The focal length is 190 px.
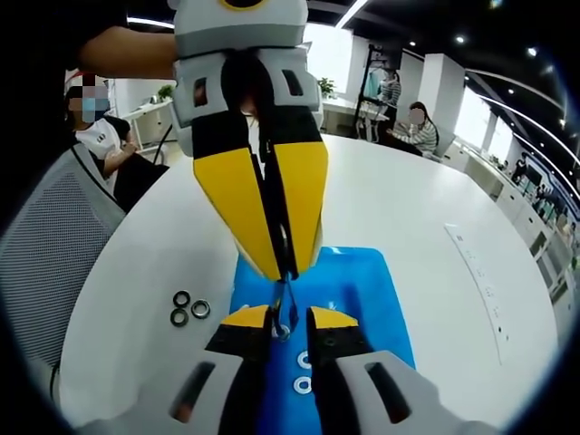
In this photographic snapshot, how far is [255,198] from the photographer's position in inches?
2.41

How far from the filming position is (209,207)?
26.4cm

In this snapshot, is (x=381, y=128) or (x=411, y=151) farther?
(x=381, y=128)

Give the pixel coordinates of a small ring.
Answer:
(283, 333)

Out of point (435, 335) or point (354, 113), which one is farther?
point (354, 113)

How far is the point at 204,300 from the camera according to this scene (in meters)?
0.159

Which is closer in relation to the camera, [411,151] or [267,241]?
[267,241]

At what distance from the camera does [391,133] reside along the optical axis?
177.1 centimetres

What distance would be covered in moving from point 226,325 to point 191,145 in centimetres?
8.2

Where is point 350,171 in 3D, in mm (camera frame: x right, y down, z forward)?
(131, -111, 398)

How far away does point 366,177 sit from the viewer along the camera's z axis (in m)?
0.388

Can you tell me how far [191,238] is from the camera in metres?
0.215

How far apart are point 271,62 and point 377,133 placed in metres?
2.321

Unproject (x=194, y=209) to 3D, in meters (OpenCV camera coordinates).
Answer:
(-0.141, -0.018, 0.256)

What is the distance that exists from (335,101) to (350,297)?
8.502ft

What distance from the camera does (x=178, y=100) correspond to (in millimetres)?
65

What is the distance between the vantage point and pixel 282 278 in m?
0.063
